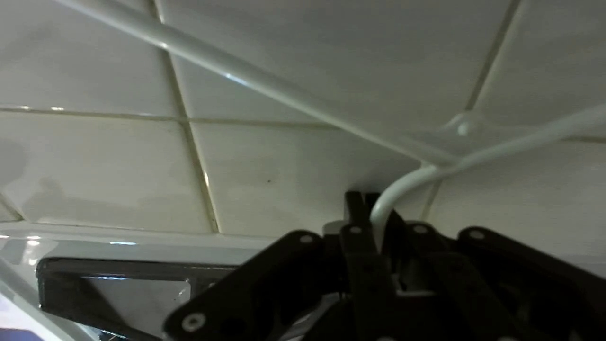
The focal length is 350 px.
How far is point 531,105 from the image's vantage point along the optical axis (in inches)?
5.08

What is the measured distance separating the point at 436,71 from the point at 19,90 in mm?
158

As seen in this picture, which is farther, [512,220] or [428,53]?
[512,220]

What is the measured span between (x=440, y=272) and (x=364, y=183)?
0.07 metres

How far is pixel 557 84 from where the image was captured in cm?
12.2

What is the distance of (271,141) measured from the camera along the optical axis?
147 millimetres

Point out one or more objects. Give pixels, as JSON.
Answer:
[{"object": "hanger", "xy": [284, 97]}]

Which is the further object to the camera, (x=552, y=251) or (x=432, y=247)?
(x=552, y=251)

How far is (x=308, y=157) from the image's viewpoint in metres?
0.15

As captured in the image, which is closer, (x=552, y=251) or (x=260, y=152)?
(x=260, y=152)

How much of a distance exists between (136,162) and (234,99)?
0.208ft

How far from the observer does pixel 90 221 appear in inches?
7.84

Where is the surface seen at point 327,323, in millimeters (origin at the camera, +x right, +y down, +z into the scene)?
(6, 37, 86)

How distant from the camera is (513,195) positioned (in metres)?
0.17

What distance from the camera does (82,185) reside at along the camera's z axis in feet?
0.58

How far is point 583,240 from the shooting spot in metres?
0.19

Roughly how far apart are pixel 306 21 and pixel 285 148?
0.181 feet

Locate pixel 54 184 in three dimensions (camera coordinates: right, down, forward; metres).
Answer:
(-0.127, 0.006, 0.177)
